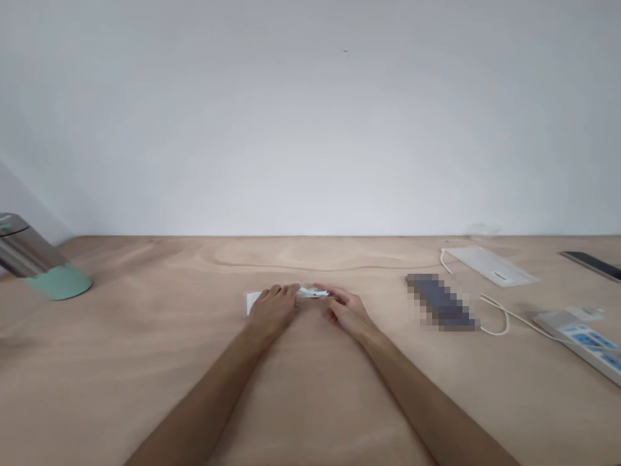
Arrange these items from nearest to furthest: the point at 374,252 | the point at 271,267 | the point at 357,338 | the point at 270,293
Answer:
1. the point at 357,338
2. the point at 270,293
3. the point at 271,267
4. the point at 374,252

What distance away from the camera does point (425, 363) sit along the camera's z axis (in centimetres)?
32.8

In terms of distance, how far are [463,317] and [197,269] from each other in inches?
24.28

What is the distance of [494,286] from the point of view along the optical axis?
517mm

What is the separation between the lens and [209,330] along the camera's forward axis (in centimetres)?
35.7

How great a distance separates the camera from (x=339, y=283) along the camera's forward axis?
497mm

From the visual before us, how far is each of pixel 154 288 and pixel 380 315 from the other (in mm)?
491

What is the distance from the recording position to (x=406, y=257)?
0.62 m

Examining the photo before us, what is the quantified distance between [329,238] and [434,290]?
1.169ft

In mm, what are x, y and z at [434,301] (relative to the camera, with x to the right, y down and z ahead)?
(265, 194, 433)

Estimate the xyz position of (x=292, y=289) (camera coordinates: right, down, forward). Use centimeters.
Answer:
(-3.3, 14.3, 38.8)

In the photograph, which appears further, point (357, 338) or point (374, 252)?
point (374, 252)

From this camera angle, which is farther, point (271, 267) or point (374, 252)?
point (374, 252)

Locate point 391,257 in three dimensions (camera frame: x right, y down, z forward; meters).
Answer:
(0.245, 0.099, 0.613)

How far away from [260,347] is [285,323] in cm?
5.8

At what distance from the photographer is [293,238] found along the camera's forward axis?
69.3 cm

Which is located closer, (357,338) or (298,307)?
(357,338)

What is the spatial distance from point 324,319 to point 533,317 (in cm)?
46.4

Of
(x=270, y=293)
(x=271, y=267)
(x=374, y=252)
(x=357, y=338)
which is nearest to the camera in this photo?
(x=357, y=338)

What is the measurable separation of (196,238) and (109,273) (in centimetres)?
23.2

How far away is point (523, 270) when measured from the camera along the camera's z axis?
598 mm

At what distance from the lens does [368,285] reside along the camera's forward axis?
19.54 inches

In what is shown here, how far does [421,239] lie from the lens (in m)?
0.75
